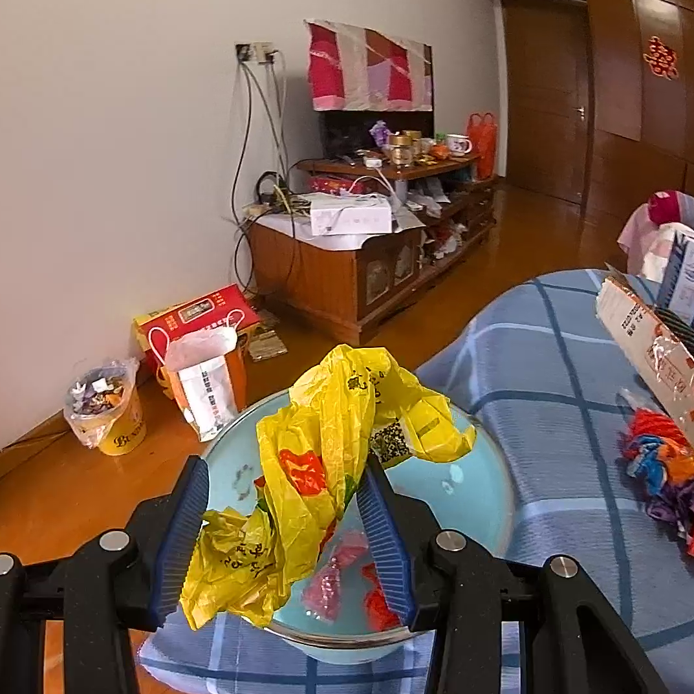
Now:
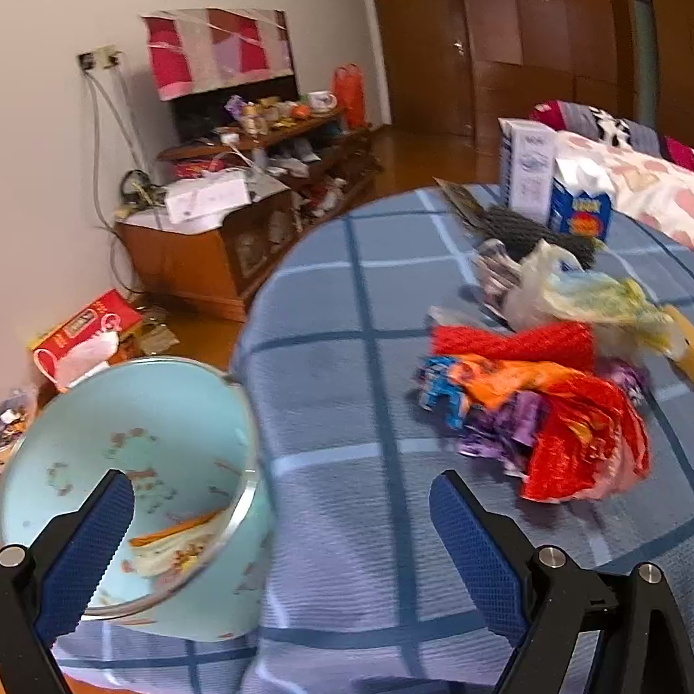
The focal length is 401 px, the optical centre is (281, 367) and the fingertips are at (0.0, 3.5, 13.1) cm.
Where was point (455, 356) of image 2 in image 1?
[660, 437]
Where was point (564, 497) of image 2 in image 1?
out of view
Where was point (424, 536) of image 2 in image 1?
[635, 575]
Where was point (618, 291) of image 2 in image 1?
out of view
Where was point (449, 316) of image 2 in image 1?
[637, 400]
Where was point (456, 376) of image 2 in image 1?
[662, 454]
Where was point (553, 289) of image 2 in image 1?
out of view
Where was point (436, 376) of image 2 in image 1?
[647, 451]
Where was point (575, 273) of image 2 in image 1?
out of view
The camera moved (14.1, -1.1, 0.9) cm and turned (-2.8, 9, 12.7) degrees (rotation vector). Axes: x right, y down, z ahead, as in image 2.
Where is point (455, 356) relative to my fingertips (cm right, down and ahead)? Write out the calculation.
Match in image 1: (660, 437)
Lens distortion: too large to triangulate
Depth by eye ≈ 21.3 cm
Right of the camera ≈ 9.8 cm
Down from the camera ≈ -0.6 cm
Offset = (right, down, depth) − fingertips = (9.8, -0.6, 21.3) − (0.0, 3.5, 13.1) = (9.8, -4.1, 8.2) cm
Between the fingers? no
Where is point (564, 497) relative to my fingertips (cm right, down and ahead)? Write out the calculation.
Match in image 1: out of view, so can't triangulate
Depth by eye ≈ 15.4 cm
Right of the camera ≈ 14.0 cm
Down from the camera ≈ 6.4 cm
Offset = (right, down, depth) − fingertips = (14.0, 6.4, 15.4) − (0.0, 3.5, 13.1) = (14.0, 2.9, 2.3) cm
Between the fingers? no
